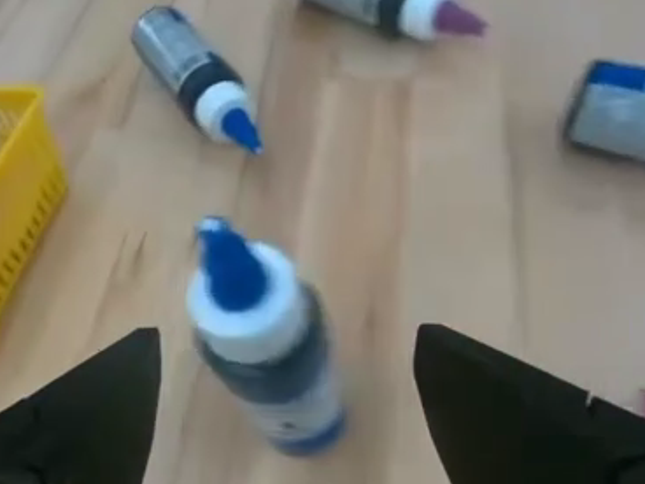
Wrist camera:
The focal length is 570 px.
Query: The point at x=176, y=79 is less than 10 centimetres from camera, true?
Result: No.
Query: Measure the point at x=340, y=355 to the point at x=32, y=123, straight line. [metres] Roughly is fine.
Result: 0.17 metres.
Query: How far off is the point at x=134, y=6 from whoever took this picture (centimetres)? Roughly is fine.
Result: 39 centimetres.
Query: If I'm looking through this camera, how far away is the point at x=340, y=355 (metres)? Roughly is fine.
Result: 0.22 metres.
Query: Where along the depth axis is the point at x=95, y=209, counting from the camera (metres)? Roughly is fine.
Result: 0.28 metres.
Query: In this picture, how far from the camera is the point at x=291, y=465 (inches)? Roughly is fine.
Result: 8 inches.
